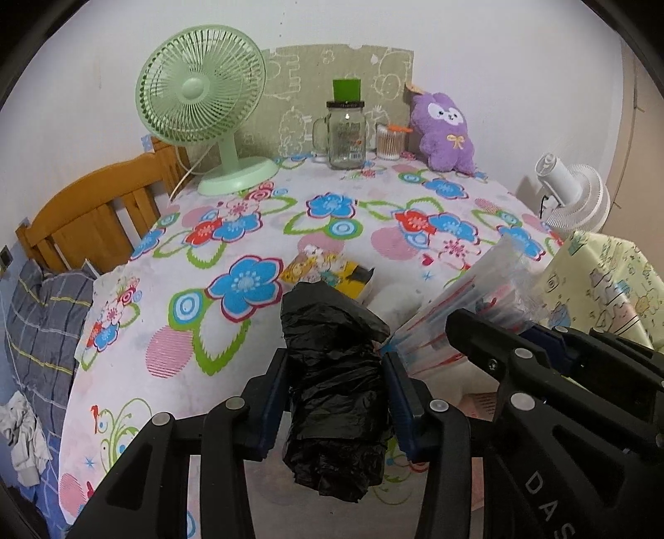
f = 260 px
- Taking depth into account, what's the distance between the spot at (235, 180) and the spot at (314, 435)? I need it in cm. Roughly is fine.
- 46 centimetres
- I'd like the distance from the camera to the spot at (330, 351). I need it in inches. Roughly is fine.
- 4 inches
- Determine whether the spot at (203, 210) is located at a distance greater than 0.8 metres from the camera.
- no
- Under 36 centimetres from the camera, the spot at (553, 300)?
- yes
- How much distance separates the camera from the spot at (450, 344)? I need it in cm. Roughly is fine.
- 11 centimetres
